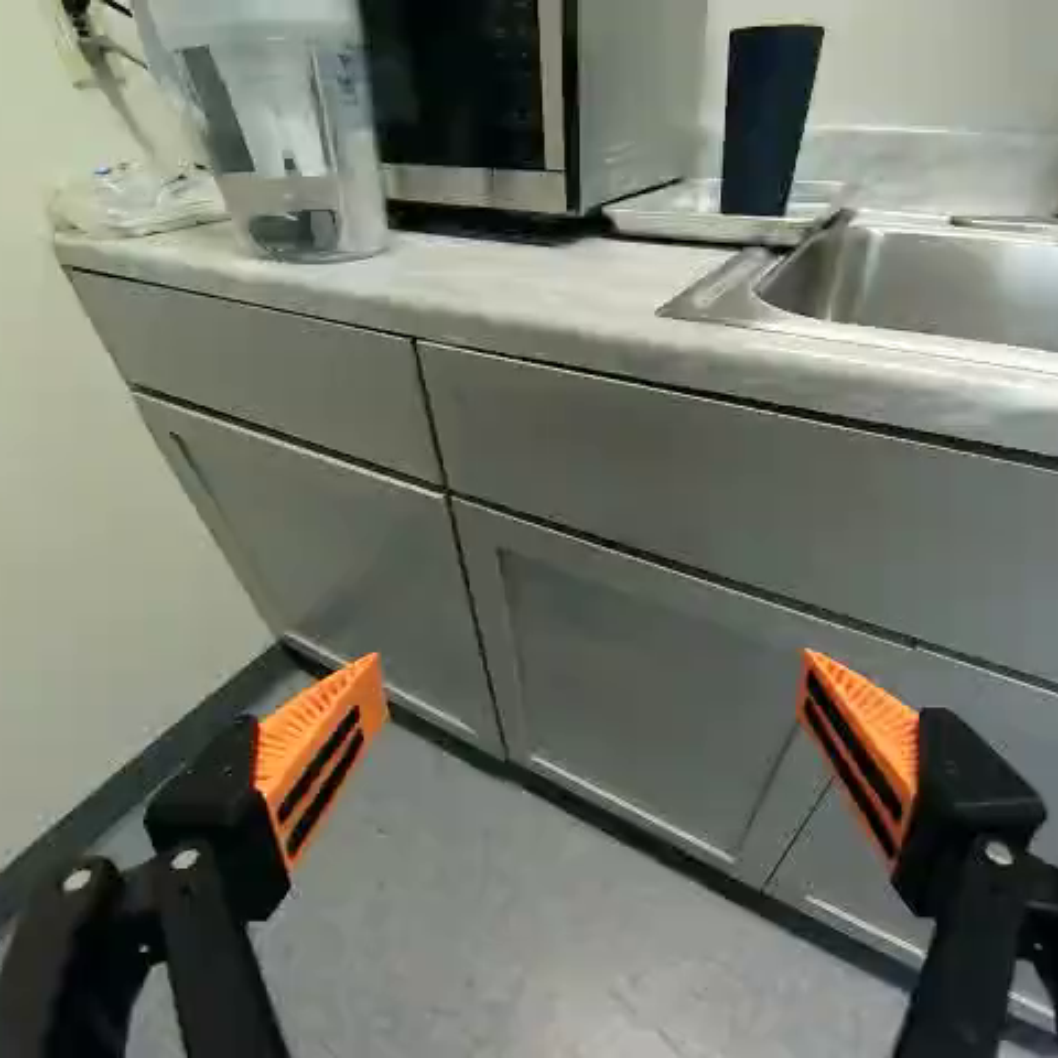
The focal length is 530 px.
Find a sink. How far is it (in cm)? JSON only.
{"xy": [1008, 289], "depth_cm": 60.3}
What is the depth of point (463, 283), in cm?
45.4
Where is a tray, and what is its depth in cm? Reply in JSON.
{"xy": [688, 214], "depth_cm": 53.2}
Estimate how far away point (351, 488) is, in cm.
63.4
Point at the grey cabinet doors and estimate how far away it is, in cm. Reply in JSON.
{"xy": [633, 664], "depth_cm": 59.5}
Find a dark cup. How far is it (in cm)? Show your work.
Position in the image: (770, 115)
Opposite edges: (726, 117), (806, 122)
Size in the image = √((806 - 726)² + (122 - 117)²) = 80 px
Real size ≈ 7.8 cm
Depth = focal length × real size / size in the image = 530 × 7.8 / 80 = 51.7 cm
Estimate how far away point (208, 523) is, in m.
0.968
